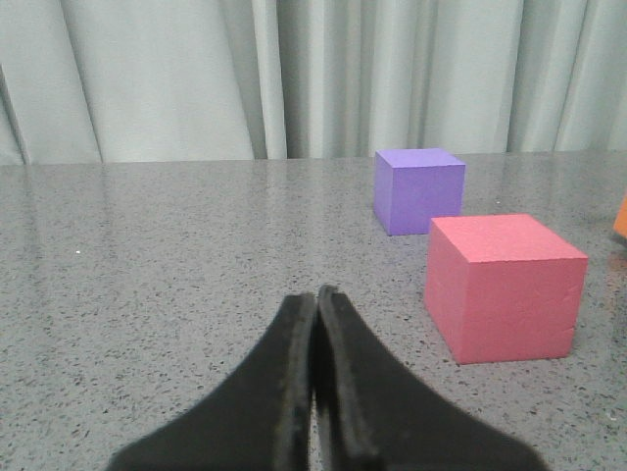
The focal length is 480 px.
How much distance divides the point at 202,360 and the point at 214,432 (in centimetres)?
20.4

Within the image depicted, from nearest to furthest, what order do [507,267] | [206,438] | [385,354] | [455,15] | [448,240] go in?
[206,438], [385,354], [507,267], [448,240], [455,15]

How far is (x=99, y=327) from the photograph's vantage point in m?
0.284

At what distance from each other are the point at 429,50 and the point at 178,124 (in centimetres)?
35.3

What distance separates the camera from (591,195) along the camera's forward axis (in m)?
0.499

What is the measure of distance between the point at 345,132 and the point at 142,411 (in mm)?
529

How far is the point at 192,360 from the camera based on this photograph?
0.254 metres

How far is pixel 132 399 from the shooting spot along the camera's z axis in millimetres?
228

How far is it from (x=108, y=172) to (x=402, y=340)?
462 mm

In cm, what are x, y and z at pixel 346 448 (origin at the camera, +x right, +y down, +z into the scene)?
(0.4, 3.1, 6.4)

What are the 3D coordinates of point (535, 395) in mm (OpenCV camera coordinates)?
(104, 86, 228)

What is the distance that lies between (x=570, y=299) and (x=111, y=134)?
1.877 feet

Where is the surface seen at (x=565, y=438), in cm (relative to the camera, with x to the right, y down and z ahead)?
(10.6, 9.5, 20.5)

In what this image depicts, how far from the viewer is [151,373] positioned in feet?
0.805

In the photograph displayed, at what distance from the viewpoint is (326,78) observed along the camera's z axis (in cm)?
63.5

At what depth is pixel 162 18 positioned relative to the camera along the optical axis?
1.915 ft

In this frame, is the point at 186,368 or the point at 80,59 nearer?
the point at 186,368

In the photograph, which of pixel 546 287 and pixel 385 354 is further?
pixel 546 287

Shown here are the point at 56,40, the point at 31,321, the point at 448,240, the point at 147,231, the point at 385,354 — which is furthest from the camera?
the point at 56,40

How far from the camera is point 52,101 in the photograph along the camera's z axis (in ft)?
1.954

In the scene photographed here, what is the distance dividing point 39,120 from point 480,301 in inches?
22.88

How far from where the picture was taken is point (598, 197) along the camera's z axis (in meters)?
0.495

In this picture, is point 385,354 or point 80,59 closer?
point 385,354
